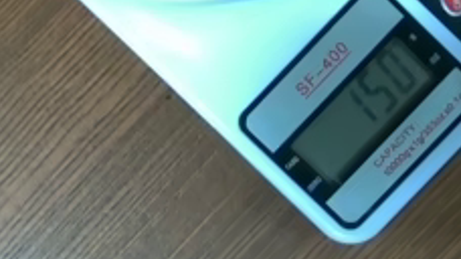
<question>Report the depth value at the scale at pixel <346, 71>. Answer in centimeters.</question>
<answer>Maybe 22.3 centimeters.</answer>
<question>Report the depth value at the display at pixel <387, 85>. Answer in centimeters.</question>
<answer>Maybe 22.3 centimeters.</answer>
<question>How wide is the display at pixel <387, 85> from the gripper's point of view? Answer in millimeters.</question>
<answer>Maybe 22 millimeters.</answer>
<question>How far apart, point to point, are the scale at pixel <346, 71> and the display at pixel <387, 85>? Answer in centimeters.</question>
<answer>Close to 1.5 centimeters.</answer>
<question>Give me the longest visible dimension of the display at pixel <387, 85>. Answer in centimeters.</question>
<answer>It's 5.1 centimeters long.</answer>
